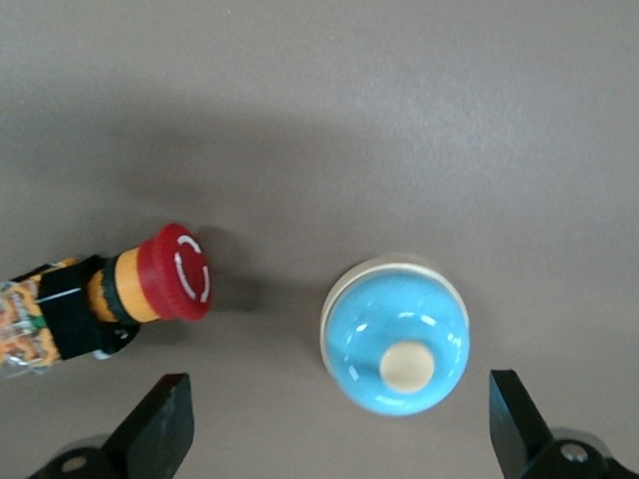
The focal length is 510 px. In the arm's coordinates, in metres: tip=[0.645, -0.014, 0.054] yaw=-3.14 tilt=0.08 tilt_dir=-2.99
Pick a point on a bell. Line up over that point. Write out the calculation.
Bell: pixel (393, 335)
Going straight down, the gripper lands at: (338, 345)
Gap right in the image ~ 0.020 m
Gap up in the image ~ 0.005 m
Image right, in the arm's axes = (cos(yaw), sin(yaw)) = (cos(-3.14), sin(-3.14)) = (-1.000, -0.002)
Image up, in the arm's axes = (-sin(yaw), cos(yaw)) = (0.002, -1.000)
Move = gap right * image right + gap up * image up = 0.020 * (-1.000, -0.002) + 0.005 * (0.002, -1.000) = (-0.020, -0.005) m
Target = tip + move = (0.645, -0.014) + (-0.020, -0.005) = (0.625, -0.019) m
Distance to move = sqrt((-0.020)**2 + (-0.005)**2) = 0.021 m
Already lined up (within 0.02 m)? 0.021 >= 0.02, so no
